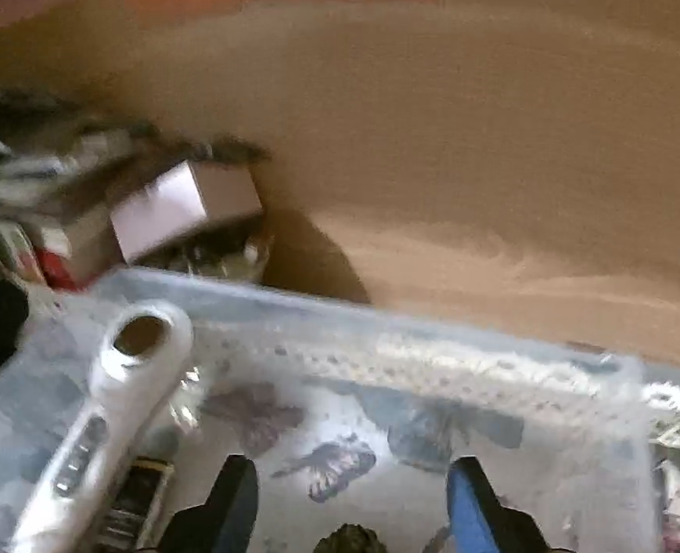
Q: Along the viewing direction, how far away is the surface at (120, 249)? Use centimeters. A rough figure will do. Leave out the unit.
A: 30
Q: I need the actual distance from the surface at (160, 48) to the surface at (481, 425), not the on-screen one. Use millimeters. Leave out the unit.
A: 313
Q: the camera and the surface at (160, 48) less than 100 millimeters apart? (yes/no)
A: no
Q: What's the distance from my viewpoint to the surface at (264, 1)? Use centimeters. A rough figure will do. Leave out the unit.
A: 26
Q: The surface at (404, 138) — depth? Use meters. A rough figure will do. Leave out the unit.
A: 0.28
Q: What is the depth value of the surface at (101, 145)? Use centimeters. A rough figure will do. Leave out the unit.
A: 28
